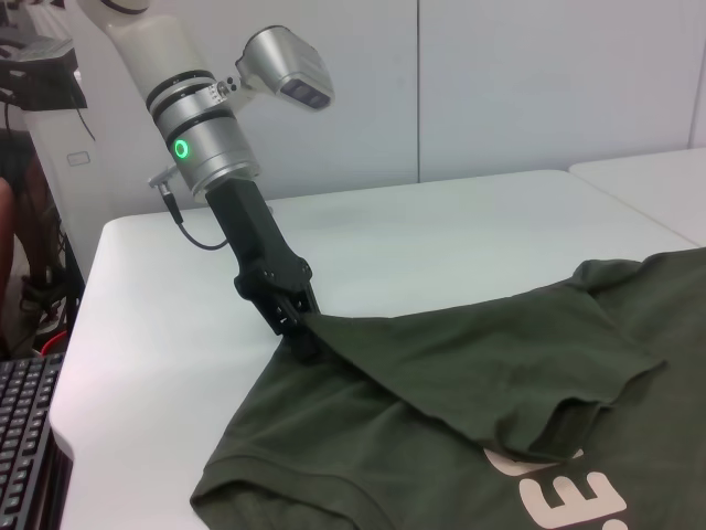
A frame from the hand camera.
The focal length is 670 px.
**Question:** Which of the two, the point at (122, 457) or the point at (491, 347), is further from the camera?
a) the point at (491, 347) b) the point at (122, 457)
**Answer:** a

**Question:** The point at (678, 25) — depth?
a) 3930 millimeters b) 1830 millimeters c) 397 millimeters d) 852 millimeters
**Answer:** d

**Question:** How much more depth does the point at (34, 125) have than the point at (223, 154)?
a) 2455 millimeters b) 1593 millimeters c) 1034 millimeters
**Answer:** c

